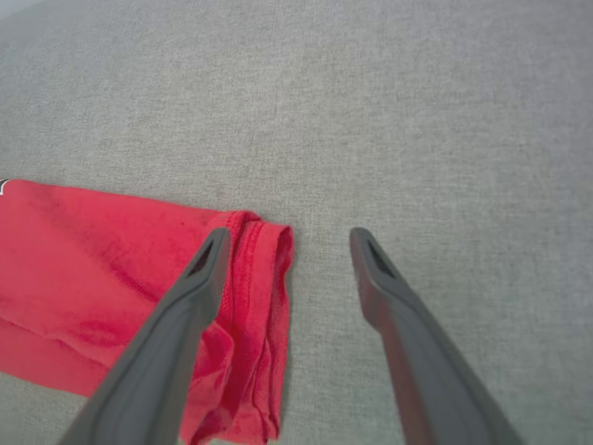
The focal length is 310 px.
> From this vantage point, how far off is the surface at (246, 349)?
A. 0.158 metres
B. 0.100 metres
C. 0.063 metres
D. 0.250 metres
A
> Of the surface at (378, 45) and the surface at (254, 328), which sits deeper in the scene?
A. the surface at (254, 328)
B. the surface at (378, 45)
B
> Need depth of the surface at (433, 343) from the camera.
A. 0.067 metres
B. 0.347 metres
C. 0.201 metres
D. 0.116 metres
A
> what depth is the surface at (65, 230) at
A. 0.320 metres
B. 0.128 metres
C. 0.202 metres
C
